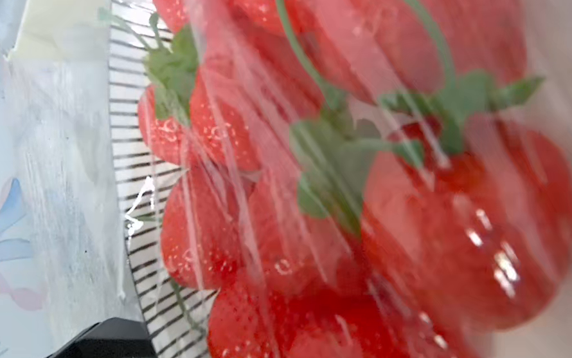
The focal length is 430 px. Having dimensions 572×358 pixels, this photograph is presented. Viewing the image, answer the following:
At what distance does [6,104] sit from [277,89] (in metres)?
0.67

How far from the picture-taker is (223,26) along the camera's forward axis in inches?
4.52

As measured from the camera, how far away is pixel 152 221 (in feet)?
0.62

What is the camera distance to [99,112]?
340 millimetres

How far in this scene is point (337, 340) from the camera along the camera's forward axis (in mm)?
99

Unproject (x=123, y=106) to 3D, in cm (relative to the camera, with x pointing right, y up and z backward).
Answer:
(-6.8, 2.9, -19.3)

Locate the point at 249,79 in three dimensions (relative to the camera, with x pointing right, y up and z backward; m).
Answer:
(-0.009, 0.023, -0.110)

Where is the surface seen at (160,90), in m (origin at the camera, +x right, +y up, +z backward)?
(-0.039, 0.026, -0.143)

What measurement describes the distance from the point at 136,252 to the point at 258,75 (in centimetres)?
11.7

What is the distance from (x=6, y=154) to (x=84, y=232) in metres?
0.38

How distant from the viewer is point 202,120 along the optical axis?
4.93 inches

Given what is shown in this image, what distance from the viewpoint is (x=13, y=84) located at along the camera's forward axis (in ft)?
1.96

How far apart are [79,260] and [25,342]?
1.054 feet

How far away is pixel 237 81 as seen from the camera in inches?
4.43

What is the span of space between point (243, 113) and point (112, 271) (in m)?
0.30

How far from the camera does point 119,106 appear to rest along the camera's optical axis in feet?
0.64

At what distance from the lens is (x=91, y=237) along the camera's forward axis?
15.92 inches
